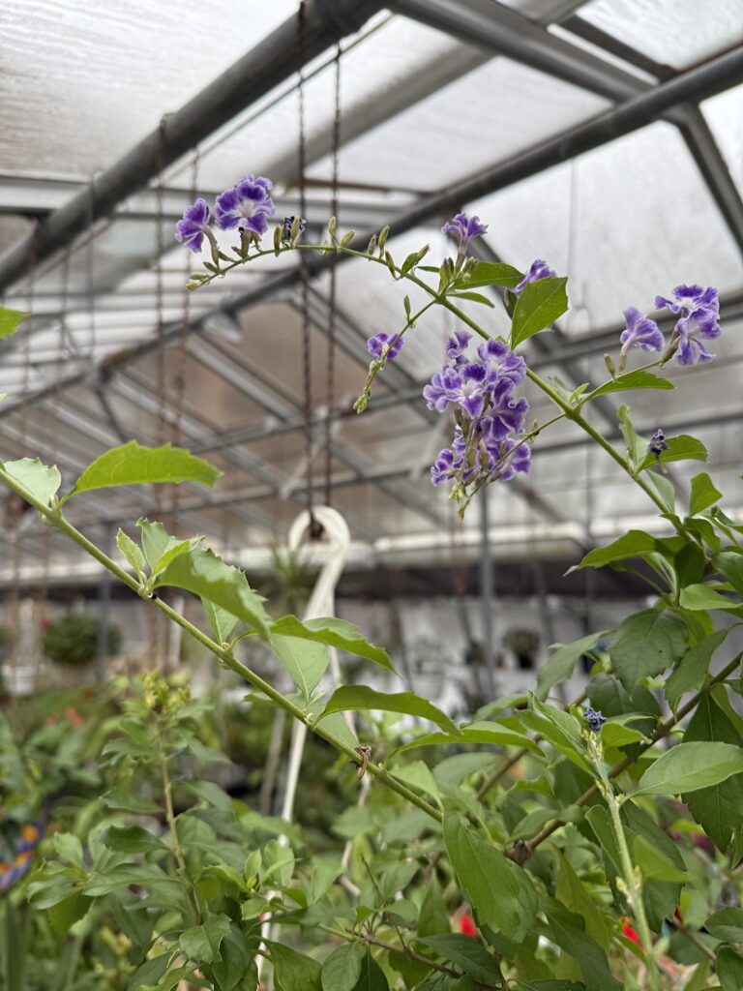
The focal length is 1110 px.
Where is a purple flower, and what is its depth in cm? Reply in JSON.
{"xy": [693, 322], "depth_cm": 45.4}
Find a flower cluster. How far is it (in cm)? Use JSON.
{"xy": [481, 415], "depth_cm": 45.1}
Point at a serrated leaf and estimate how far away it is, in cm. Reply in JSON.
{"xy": [142, 467], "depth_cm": 37.1}
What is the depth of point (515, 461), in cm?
47.6
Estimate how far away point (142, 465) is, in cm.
37.0
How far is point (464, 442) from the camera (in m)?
0.46
